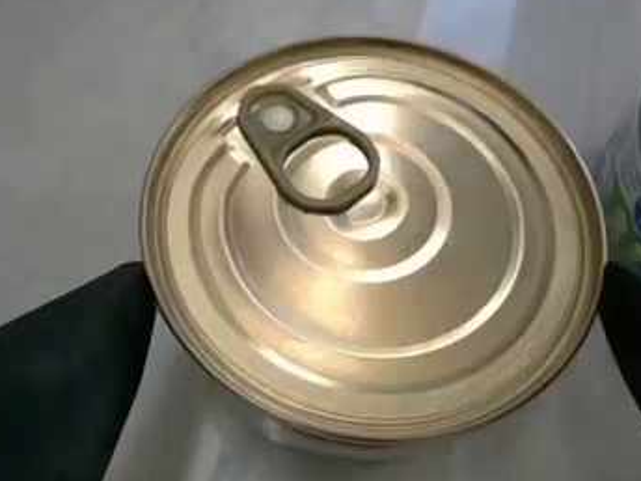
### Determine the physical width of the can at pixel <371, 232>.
about 7.6 cm

